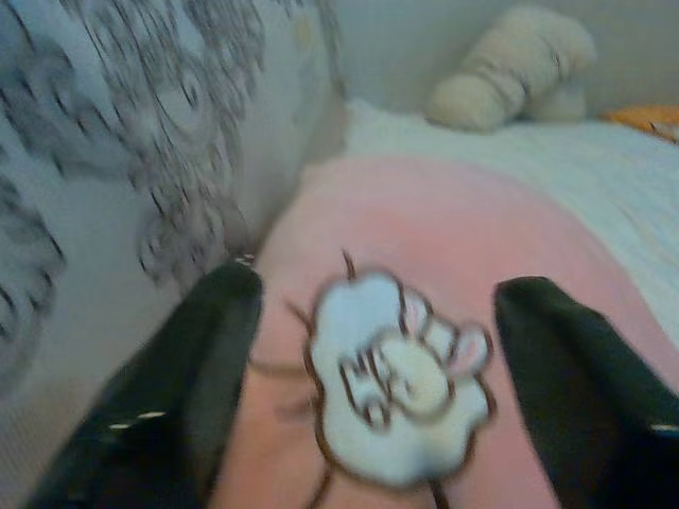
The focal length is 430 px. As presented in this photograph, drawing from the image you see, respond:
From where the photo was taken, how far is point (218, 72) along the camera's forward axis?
0.249 metres

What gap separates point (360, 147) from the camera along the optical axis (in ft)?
2.785

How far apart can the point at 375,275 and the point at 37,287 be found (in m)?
0.121

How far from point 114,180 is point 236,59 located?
0.556 ft

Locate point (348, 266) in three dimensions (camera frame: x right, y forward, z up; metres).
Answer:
(0.002, 0.193, -0.005)

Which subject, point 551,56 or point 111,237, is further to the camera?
point 551,56

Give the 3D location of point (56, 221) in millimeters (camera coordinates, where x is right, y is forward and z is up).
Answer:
(-83, 124, 10)

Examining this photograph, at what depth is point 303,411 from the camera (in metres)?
0.140

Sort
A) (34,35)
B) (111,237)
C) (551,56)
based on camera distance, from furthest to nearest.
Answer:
1. (551,56)
2. (111,237)
3. (34,35)

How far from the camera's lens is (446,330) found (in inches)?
6.71

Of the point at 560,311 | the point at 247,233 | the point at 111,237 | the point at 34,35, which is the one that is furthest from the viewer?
the point at 247,233

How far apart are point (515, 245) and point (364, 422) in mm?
144

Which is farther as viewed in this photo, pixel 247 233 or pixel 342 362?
pixel 247 233

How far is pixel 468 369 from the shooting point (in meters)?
0.158

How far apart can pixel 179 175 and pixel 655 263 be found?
1.772ft

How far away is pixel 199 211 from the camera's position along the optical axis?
21.4cm

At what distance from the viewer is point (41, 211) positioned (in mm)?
119

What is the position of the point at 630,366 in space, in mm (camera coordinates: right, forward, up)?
(43, 65, -17)

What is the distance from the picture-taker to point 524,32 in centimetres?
99.3

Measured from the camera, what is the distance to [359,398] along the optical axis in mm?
145

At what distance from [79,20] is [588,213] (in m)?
0.655

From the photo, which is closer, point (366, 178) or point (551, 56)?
point (366, 178)

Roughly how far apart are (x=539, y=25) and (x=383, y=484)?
3.752ft
